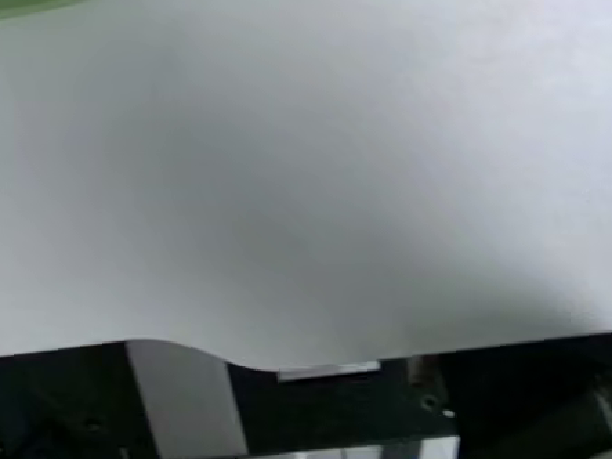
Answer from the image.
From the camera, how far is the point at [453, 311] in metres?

0.360 m.

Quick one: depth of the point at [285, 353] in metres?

0.369 m.

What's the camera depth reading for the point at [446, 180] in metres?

0.333 m.

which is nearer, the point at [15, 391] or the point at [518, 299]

The point at [518, 299].

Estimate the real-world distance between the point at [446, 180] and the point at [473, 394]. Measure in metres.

0.102 m.

